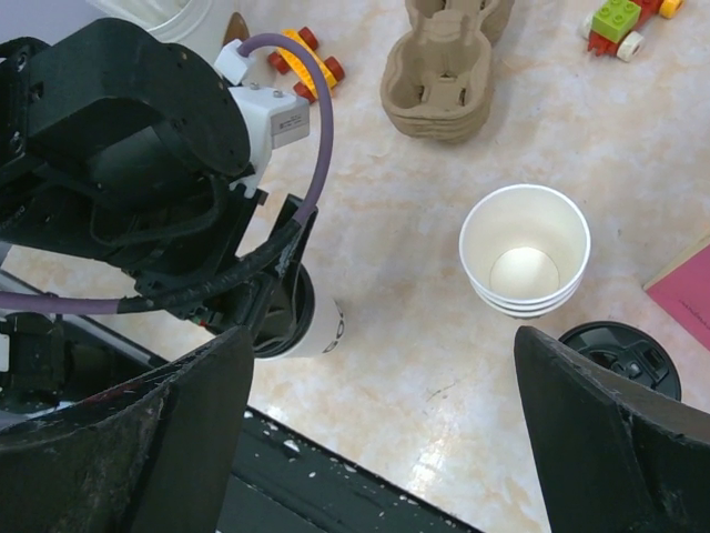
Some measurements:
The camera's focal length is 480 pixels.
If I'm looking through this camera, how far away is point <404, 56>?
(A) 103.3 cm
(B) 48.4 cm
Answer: B
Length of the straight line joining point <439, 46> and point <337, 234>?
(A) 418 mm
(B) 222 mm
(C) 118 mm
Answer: B
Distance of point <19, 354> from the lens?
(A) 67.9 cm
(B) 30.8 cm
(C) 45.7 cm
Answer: C
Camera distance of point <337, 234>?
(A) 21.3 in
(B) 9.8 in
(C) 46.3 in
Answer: A
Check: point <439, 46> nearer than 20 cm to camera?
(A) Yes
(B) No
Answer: B
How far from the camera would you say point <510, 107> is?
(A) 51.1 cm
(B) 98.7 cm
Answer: A
